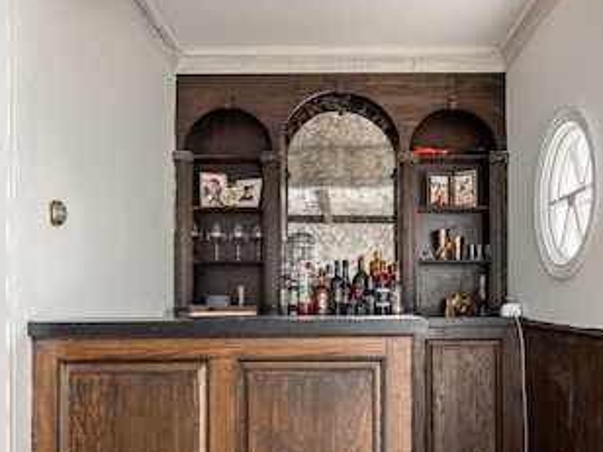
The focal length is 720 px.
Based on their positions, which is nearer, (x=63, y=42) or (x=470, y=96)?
(x=63, y=42)

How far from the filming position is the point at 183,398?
219 cm

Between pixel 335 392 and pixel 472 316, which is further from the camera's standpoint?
pixel 472 316

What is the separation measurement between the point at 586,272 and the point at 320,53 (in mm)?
2149

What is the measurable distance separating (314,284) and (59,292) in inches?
80.7

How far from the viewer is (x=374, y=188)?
446cm

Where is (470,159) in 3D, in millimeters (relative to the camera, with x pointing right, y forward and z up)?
(1020, 4322, 394)

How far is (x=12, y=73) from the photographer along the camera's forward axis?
223cm

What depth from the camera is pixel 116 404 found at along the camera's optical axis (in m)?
2.20

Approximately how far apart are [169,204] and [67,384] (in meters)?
2.15

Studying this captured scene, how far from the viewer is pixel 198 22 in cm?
393

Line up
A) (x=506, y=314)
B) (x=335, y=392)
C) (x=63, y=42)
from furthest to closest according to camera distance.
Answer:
(x=506, y=314), (x=63, y=42), (x=335, y=392)

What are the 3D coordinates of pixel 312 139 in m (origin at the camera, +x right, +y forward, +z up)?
(0.07, 4.52, 0.52)

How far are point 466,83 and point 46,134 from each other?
265 centimetres

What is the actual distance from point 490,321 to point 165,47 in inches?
92.1

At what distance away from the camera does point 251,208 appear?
4.41 metres

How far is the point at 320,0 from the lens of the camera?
360cm

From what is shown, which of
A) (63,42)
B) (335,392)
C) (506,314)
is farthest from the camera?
(506,314)

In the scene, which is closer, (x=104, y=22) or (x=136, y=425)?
(x=136, y=425)

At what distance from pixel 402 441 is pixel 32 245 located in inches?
51.1

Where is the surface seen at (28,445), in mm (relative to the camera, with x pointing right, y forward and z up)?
(-822, 2178, -664)

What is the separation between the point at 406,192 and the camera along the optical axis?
169 inches

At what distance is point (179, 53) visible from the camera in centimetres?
436
